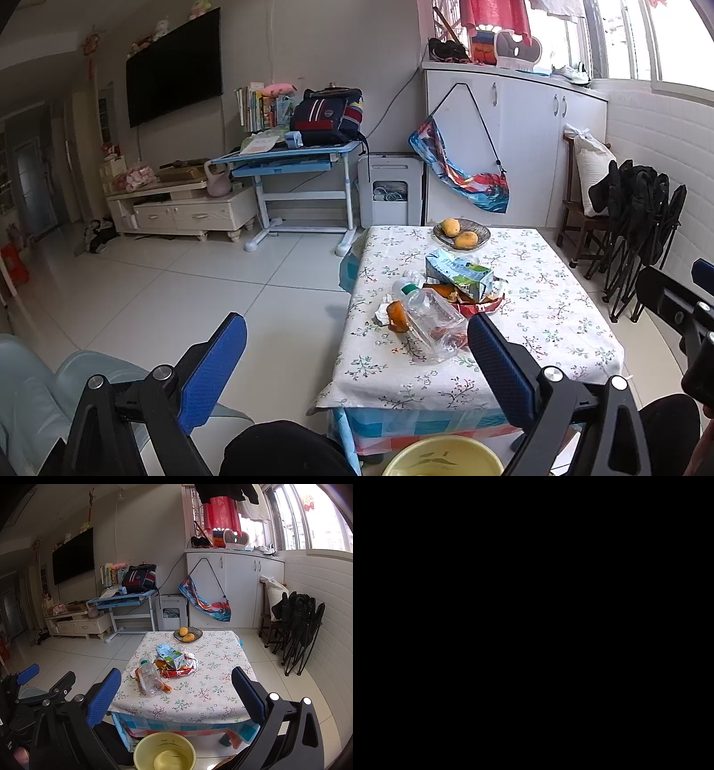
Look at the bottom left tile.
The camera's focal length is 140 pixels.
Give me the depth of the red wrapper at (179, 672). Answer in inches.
18 in
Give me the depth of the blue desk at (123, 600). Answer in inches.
53 in
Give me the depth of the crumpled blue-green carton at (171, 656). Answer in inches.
18 in
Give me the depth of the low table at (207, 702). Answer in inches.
14 in
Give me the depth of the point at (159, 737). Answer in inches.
16 in
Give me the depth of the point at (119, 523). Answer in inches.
51 in
